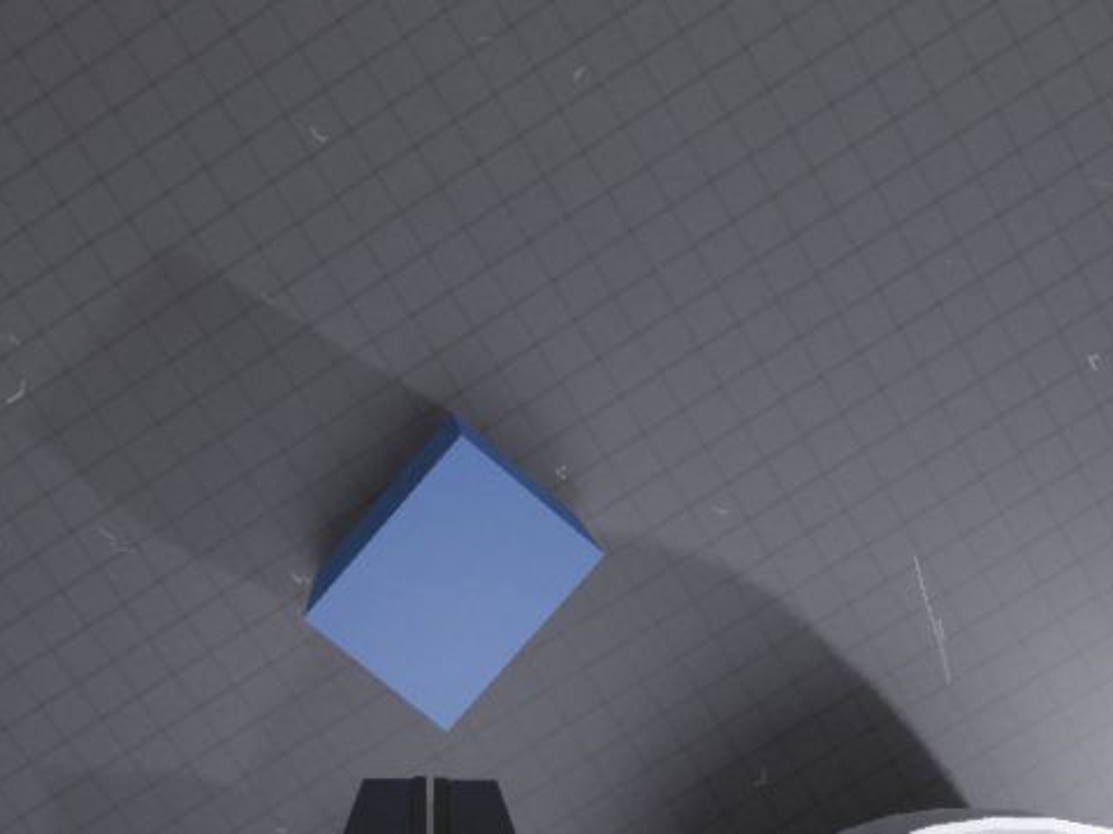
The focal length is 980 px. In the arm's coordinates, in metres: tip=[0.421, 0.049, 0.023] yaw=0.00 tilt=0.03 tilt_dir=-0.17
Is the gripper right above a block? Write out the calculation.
Block: at (450, 573)
Where the gripper would land: (416, 559)
Error right in the image ≈ 0.009 m
Error up in the image ≈ -0.004 m
Image right, in the arm's axes = (cos(yaw), sin(yaw)) = (cos(0.00), sin(0.00)) = (1.000, 0.000)
Image up, in the arm's axes = (-sin(yaw), cos(yaw)) = (0.000, 1.000)
Move = error right × image right + error up × image up = 0.009 × (1.000, 0.000) + (-0.004) × (0.000, 1.000) = (0.009, -0.004) m
Target = tip + move = (0.421, 0.049) + (0.009, -0.004) = (0.430, 0.045) m
Length of the move = √(0.009² + (-0.004)²) = 0.010 m
Lined up (within 0.02 m)? 0.010 < 0.02, so yes
